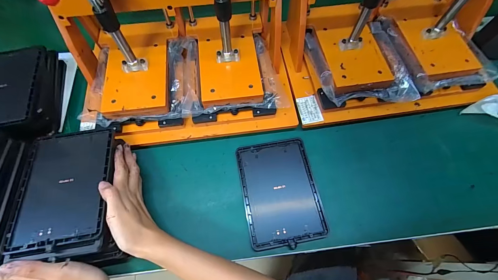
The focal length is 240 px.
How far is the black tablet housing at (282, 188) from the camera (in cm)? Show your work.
Endpoints: (271, 142), (292, 249)
Real size ≈ 17.6 cm
Size in pixels = √((292 − 271)² + (249 − 142)²) = 109 px
Distance = focal length × real size ÷ size in pixels = 240 × 17.6 ÷ 109 = 38.8 cm
